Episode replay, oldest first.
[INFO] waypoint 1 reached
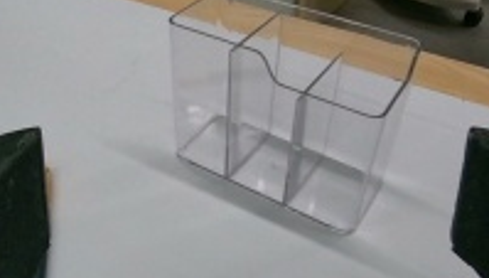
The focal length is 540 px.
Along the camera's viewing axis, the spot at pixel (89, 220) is 310 mm out.
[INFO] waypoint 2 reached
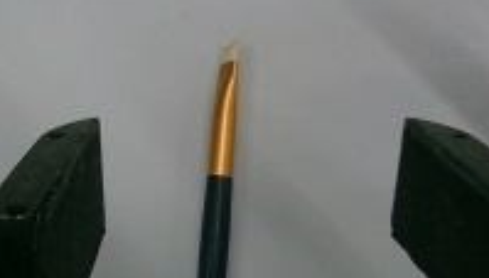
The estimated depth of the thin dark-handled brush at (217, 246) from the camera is 148 mm.
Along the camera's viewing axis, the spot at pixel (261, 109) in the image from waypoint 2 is 161 mm out.
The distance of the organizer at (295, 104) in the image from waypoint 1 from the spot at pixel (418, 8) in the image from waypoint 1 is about 1818 mm.
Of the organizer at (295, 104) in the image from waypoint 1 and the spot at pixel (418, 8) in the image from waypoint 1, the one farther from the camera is the spot at pixel (418, 8) in the image from waypoint 1.
